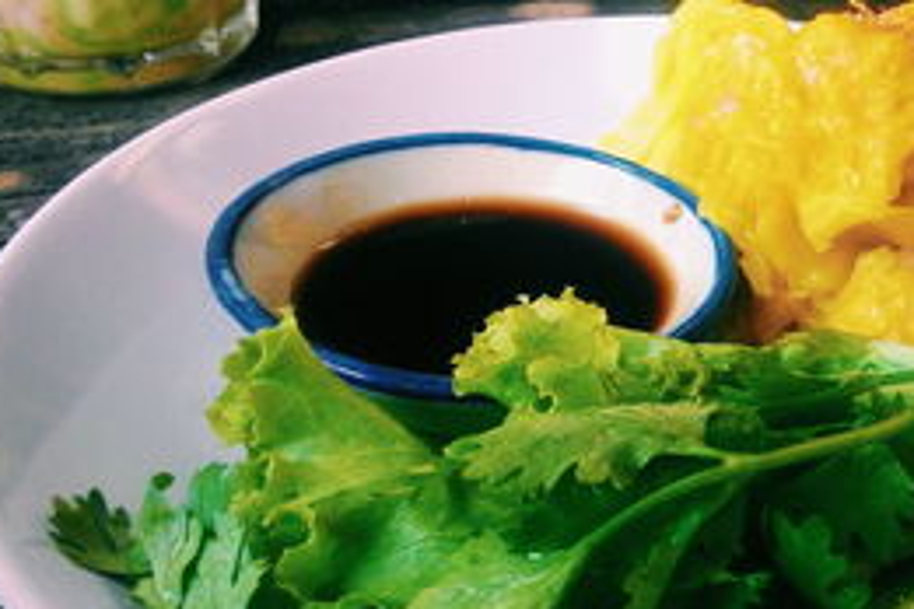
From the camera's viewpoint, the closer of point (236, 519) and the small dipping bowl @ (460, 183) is point (236, 519).
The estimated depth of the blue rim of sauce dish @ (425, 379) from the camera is 0.324 m.
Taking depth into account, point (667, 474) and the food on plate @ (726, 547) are 0.011 m apart.
